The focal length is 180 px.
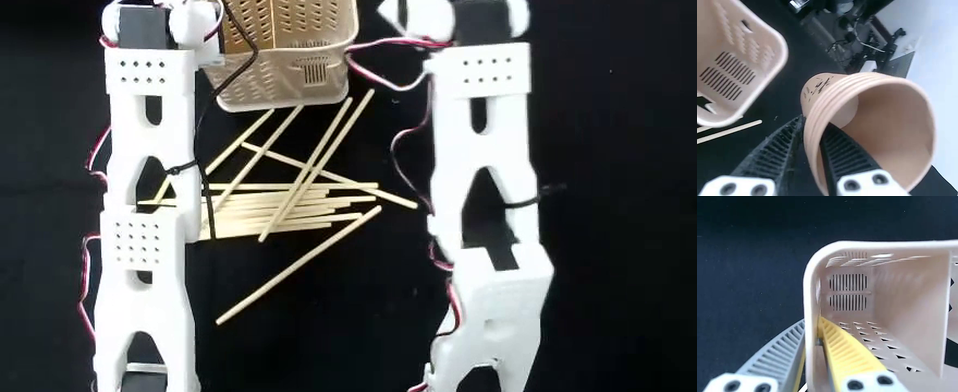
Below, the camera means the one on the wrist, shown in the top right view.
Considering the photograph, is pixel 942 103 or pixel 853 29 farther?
pixel 853 29

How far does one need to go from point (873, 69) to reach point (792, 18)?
1.11 metres

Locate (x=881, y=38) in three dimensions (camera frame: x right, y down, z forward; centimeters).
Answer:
(50.2, -51.4, 166.8)

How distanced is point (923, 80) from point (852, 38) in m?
0.73

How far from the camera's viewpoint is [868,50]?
5.162 feet

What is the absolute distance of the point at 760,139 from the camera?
0.939 ft

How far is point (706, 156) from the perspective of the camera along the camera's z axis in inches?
9.85

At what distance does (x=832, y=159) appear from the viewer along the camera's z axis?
0.315ft

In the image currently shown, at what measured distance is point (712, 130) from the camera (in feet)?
0.86

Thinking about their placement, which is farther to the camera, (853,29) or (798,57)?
(853,29)

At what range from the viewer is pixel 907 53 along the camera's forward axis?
130.4cm

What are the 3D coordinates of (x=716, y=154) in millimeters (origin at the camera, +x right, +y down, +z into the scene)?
(-150, 80, 257)

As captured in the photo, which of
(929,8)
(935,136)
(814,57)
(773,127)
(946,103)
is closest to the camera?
(935,136)

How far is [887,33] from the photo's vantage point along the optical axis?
5.398ft

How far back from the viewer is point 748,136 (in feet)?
0.92

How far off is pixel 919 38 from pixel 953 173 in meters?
0.97

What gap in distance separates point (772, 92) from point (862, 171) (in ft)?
0.81

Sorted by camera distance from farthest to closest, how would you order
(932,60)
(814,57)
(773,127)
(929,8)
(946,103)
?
1. (929,8)
2. (932,60)
3. (946,103)
4. (814,57)
5. (773,127)

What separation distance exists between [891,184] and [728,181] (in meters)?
0.07

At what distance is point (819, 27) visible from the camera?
1.42 meters

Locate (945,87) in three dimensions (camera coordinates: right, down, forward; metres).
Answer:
(0.577, -0.040, 0.891)

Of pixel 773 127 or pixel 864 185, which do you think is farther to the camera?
pixel 773 127

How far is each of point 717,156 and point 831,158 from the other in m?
0.23
